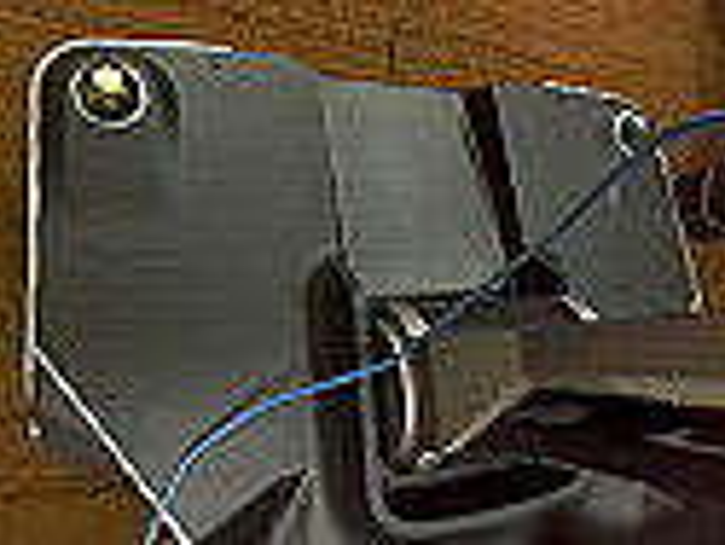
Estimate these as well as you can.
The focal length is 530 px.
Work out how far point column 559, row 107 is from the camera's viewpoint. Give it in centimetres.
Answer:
57.4
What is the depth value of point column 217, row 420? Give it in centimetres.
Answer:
38.7
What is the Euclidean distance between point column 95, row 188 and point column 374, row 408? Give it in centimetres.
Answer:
26.1
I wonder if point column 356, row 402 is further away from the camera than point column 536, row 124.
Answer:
no
